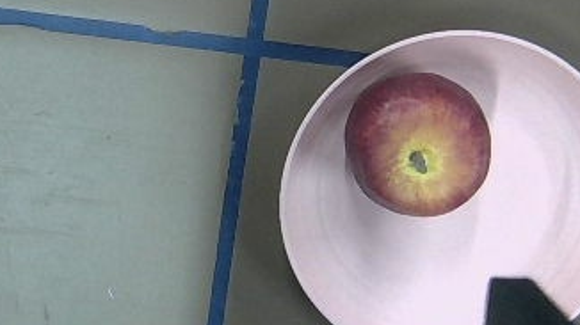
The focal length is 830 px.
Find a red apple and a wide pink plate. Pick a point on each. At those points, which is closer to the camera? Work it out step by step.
Red apple: pixel (417, 135), depth ≈ 42.2 cm
Wide pink plate: pixel (397, 283), depth ≈ 50.2 cm
Comparison: 42.2 < 50.2
Closer to the camera: red apple
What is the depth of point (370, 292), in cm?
50.1
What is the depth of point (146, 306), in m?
0.52
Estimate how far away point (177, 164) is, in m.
0.50
